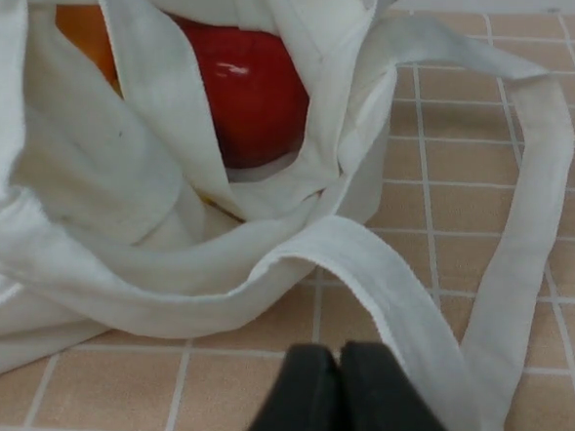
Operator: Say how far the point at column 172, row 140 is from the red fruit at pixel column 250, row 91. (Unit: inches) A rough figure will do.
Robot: 3 in.
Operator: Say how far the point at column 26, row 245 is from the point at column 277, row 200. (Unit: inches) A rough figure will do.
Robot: 6 in.
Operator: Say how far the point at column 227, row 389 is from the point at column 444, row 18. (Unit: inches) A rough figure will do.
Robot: 14 in.
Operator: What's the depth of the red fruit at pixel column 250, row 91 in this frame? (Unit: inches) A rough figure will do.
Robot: 15 in.
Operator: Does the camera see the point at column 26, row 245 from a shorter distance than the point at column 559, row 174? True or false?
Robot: True.
